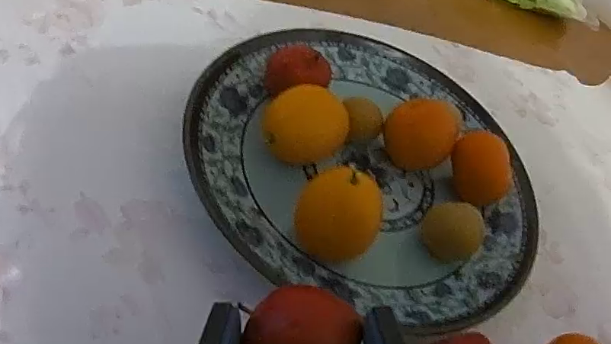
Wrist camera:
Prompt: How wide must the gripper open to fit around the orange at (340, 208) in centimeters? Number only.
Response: 3.2

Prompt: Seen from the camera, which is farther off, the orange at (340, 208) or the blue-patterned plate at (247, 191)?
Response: blue-patterned plate

